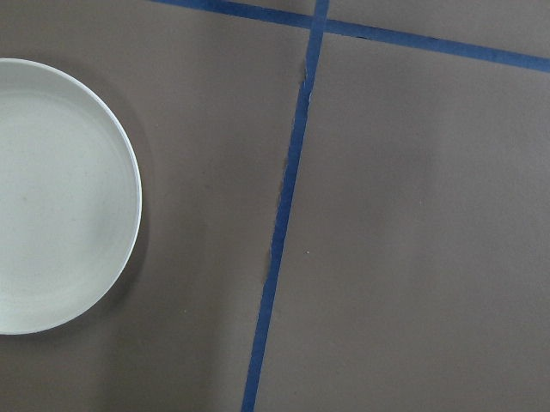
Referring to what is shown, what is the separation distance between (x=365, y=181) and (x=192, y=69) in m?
0.161

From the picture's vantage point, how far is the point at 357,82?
1.015 feet

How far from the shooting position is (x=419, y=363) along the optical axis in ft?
1.057

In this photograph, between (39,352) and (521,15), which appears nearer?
(521,15)

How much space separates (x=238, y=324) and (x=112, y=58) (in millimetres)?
234

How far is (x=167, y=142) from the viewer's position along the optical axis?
1.036 feet

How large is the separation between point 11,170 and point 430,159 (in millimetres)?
331

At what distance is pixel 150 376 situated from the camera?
326 mm

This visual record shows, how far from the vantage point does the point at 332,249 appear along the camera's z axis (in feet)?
1.041

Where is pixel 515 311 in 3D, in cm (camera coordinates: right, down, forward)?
(19.3, 8.6, 31.9)

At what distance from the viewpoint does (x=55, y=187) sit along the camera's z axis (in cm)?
31.5

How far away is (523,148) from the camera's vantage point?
311 millimetres

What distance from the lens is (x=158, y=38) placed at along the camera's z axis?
1.018 feet

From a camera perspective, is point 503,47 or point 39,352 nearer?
point 503,47

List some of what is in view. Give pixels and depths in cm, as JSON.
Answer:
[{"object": "cream plate", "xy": [52, 196], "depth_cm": 31.5}]

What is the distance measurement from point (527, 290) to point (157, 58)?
0.347m

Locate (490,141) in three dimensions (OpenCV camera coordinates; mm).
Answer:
(168, -50, 311)
